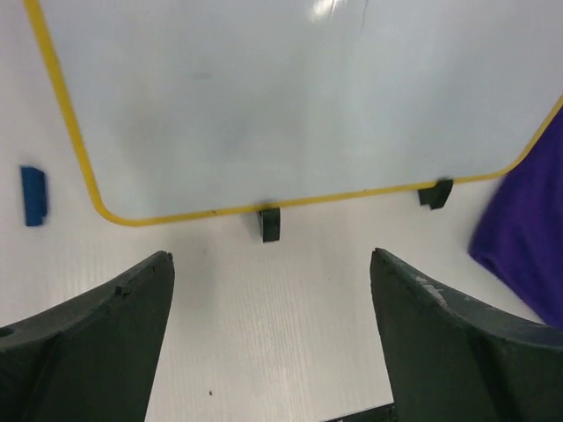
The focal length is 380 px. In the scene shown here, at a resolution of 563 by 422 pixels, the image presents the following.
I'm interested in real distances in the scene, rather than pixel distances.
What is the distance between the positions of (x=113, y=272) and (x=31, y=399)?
0.221m

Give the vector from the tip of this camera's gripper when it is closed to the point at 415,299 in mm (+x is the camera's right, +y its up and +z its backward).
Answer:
(40, -4, 48)

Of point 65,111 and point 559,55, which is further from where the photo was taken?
point 559,55

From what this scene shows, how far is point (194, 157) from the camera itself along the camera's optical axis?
23.5 cm

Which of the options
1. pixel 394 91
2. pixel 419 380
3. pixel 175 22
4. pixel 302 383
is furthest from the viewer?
pixel 302 383

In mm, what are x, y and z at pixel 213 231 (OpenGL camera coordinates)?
(-53, -16, -292)

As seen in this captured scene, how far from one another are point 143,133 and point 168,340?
14.9 centimetres

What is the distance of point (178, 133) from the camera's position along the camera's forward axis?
0.715 ft

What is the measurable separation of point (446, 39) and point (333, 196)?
0.132 metres

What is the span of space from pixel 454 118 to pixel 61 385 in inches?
10.89

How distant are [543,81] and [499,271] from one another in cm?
16.5

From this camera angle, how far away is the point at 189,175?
0.801 ft

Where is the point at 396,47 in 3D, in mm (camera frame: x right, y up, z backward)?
(65, 93, -215)

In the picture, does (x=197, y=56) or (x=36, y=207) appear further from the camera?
(x=36, y=207)

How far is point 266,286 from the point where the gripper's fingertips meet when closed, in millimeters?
153

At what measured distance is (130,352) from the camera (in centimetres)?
10.2

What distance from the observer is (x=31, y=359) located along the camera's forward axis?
6.1cm

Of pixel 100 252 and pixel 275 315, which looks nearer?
pixel 100 252

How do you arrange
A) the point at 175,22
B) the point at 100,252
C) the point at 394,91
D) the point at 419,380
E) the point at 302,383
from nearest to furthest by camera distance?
the point at 419,380
the point at 175,22
the point at 394,91
the point at 100,252
the point at 302,383

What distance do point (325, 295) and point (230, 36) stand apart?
206 mm

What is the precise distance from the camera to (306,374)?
0.293m

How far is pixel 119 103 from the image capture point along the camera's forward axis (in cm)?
19.5

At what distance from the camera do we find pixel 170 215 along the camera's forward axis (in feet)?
0.870

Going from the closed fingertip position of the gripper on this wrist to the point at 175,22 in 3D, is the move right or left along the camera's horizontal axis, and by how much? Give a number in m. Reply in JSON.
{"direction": "left", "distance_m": 0.045}

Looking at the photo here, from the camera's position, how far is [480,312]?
0.280ft

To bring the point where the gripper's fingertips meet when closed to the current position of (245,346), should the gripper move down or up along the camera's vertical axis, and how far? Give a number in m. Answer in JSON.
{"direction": "down", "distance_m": 0.083}

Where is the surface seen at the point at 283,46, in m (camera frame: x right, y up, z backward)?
(0.001, 0.086, -0.198)
